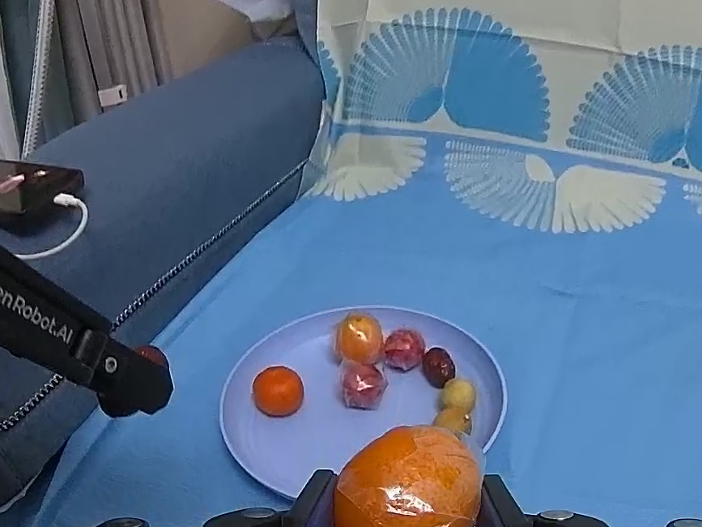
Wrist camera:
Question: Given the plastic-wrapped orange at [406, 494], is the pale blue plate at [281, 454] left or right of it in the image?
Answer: left

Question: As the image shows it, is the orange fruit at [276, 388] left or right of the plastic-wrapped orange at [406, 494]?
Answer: left

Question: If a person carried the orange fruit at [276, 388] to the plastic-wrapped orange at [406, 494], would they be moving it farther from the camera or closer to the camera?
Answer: closer

